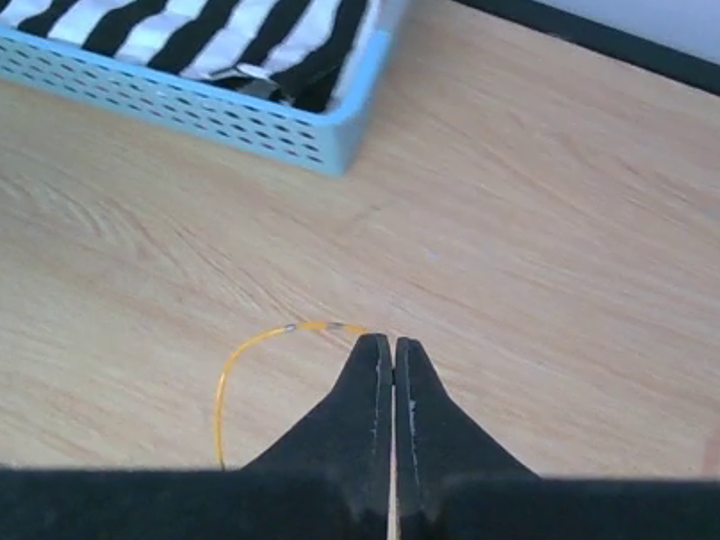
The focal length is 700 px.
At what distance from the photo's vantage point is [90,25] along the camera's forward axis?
0.387 metres

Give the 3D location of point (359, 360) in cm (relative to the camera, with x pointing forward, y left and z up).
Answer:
(12.5, 0.0, -1.6)

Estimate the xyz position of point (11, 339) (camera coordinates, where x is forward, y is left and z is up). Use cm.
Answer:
(41.7, 20.0, -4.0)

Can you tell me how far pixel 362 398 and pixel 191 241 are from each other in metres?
0.340

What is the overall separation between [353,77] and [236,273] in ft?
0.447

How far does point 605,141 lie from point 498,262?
0.105 m

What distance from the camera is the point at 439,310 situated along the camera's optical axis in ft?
1.316

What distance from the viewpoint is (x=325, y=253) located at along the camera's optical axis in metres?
0.418

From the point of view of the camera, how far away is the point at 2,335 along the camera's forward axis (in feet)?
1.372

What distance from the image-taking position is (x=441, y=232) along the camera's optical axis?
0.416 m

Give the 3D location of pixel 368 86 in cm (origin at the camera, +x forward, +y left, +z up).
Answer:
(35.7, -0.4, 9.3)

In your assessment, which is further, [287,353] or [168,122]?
[168,122]

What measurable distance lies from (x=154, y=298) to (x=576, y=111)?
0.925ft

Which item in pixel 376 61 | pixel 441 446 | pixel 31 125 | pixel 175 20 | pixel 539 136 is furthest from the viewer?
pixel 31 125

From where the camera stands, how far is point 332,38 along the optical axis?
392 millimetres

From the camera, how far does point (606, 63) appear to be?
44.1 centimetres

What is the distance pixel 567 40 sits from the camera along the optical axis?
1.509 feet

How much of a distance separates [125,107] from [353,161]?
14.3 cm

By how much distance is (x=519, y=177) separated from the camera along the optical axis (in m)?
0.423

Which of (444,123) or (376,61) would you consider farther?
(444,123)

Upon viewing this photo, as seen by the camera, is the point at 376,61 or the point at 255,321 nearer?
the point at 376,61

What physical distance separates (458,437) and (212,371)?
0.328m

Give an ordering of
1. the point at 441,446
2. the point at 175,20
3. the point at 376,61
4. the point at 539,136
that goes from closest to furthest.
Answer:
the point at 441,446 < the point at 376,61 < the point at 175,20 < the point at 539,136
